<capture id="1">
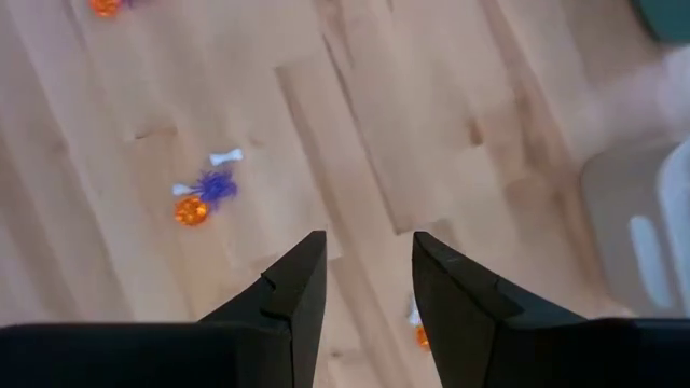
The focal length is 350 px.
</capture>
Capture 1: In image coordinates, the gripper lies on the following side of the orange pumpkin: right.
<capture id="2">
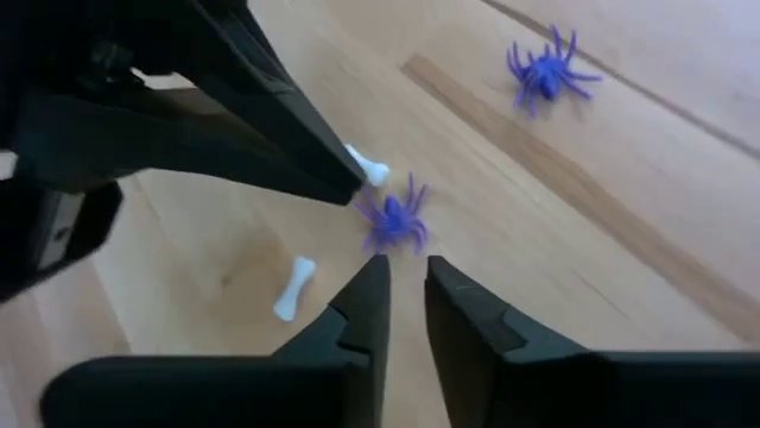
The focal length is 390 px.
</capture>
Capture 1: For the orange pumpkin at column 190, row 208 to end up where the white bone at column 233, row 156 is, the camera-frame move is 3.3 centimeters right, 4.0 centimeters up and 0.1 centimeters forward.
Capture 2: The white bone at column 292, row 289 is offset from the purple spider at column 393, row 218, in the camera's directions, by 4.0 centimeters left, 2.8 centimeters down and 0.5 centimeters forward.
